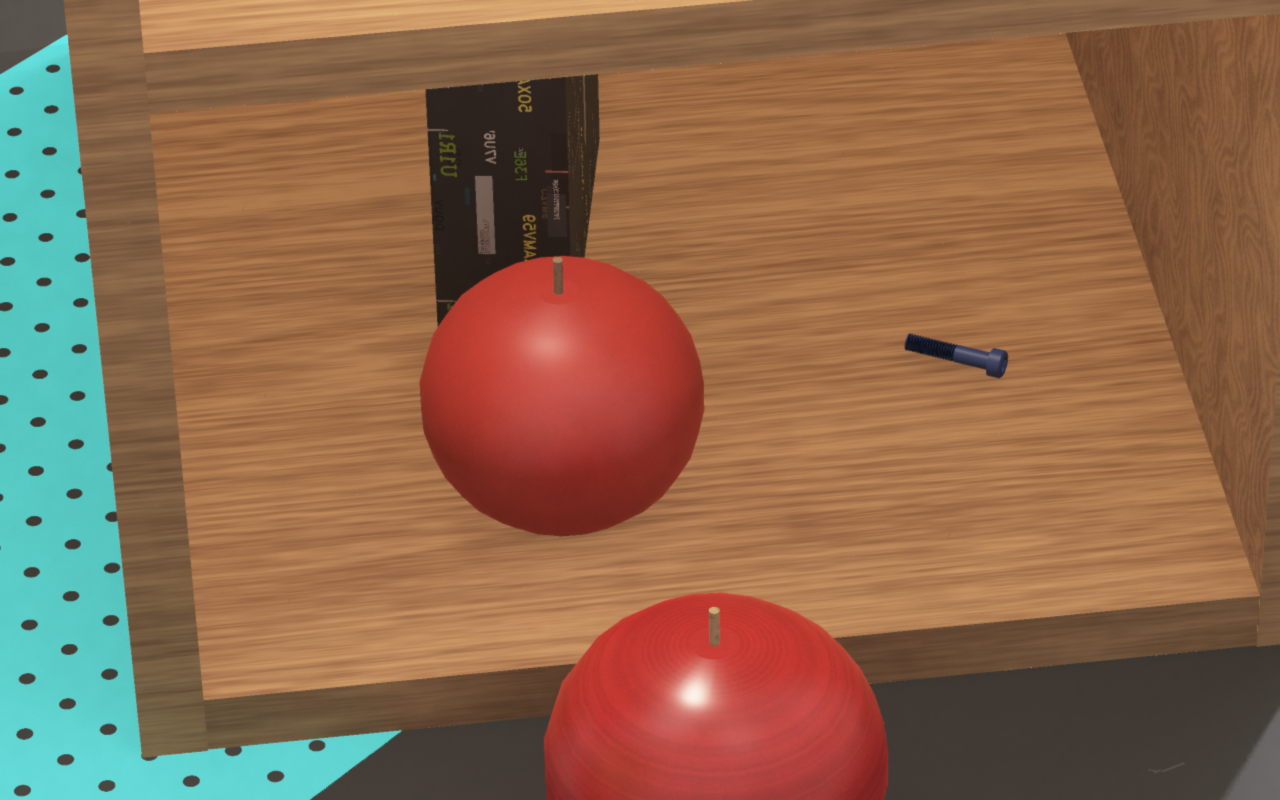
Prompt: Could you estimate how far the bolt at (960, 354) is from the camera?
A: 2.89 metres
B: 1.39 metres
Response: B: 1.39 metres

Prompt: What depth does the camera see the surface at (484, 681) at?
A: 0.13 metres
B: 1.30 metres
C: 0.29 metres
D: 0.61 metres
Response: B: 1.30 metres

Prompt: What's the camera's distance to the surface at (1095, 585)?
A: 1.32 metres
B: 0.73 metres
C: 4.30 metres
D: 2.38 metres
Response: A: 1.32 metres

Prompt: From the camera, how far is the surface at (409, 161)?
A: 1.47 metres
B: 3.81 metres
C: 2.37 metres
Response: A: 1.47 metres

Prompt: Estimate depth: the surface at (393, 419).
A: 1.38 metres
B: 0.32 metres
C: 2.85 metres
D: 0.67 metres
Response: A: 1.38 metres

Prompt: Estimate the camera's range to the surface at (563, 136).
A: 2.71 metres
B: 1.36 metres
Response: B: 1.36 metres

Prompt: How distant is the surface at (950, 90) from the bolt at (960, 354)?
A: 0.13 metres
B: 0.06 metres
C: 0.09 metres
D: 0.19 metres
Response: A: 0.13 metres

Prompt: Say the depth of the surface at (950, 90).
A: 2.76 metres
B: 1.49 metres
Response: B: 1.49 metres

